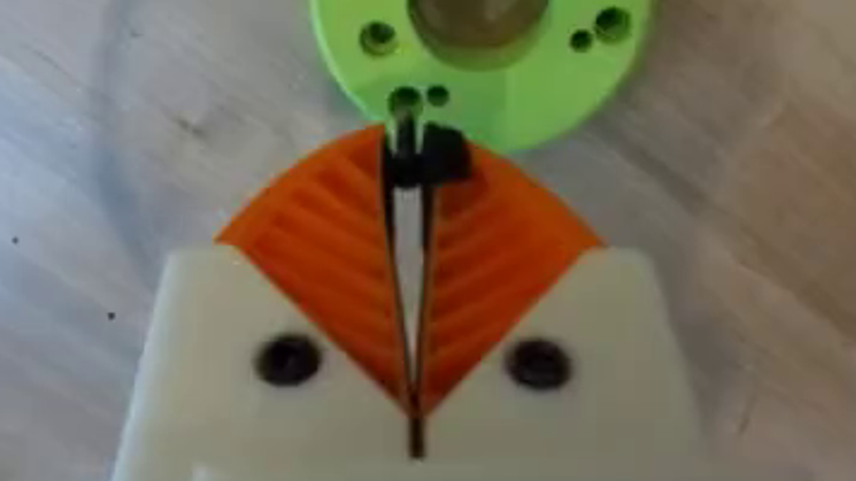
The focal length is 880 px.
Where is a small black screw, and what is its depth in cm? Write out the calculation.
Position in the image: (292, 352)
Opposite edges: (256, 360), (321, 360)
Span in the image = 321 − 256 = 65 px
Real span ≈ 1.0 cm
Distance from the camera = focal length × real span ÷ span in the image = 880 × 1.0 ÷ 65 = 13.5 cm
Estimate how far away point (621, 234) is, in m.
0.270
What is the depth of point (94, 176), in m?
0.271
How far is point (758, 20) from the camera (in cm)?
24.7
